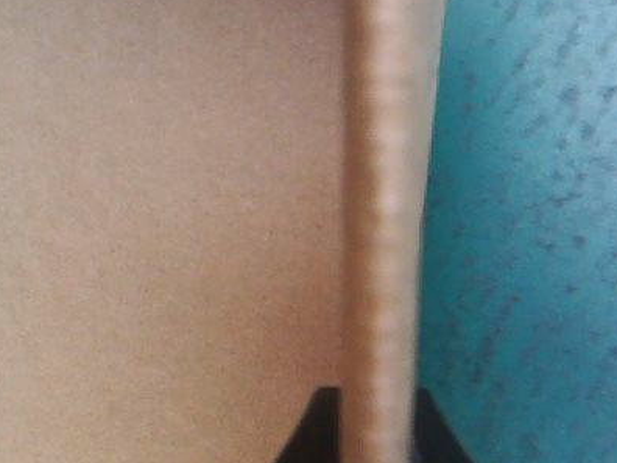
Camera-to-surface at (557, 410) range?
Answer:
7.4 inches
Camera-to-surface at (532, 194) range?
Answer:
7.4 inches
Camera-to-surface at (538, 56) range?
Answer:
7.4 inches
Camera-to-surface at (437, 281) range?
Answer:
7.7 inches
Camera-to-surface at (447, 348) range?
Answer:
7.7 inches
